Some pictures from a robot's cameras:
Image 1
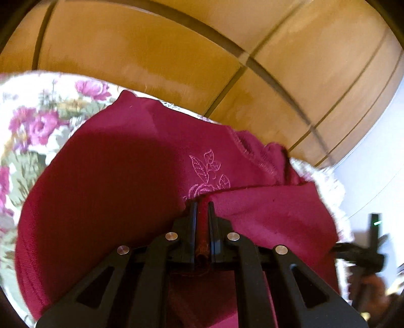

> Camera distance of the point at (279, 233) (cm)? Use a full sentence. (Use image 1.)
Seen from the camera, the point at (279, 233) lies at a depth of 15.0 cm.
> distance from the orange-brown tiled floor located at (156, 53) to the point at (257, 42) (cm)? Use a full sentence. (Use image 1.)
The real-world distance between the orange-brown tiled floor located at (156, 53) and the point at (257, 42) is approximately 18.5 cm.
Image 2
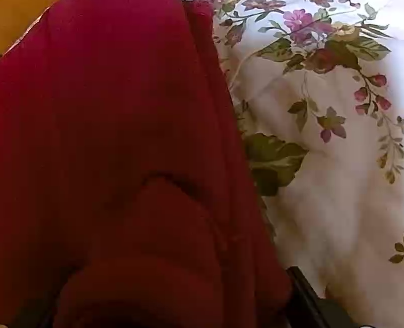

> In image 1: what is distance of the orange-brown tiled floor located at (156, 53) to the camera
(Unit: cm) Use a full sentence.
The photo places the orange-brown tiled floor located at (156, 53) at a depth of 19.6 cm.
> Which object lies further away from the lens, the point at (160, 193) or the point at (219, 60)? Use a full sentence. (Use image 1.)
Comparing the point at (219, 60) and the point at (160, 193), the more distant object is the point at (219, 60).
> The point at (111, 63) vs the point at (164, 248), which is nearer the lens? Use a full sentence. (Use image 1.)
Weighing the point at (111, 63) against the point at (164, 248) for camera distance, the nearer is the point at (164, 248).
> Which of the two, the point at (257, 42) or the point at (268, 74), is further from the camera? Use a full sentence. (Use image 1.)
Depth comparison of the point at (257, 42) and the point at (268, 74): the farther is the point at (268, 74).
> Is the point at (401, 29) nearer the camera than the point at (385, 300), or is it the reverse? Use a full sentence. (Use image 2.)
Depth-wise, of the point at (401, 29) and the point at (385, 300), the nearer is the point at (385, 300).
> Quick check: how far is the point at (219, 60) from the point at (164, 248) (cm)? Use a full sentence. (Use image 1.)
The point at (219, 60) and the point at (164, 248) are 29.0 cm apart.
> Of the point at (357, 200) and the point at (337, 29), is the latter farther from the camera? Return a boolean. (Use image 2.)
True
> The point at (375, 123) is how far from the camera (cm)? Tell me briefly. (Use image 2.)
The point at (375, 123) sits 12.3 cm from the camera.
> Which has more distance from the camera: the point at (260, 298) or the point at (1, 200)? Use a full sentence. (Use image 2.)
Between the point at (1, 200) and the point at (260, 298), the object deeper in the scene is the point at (1, 200).
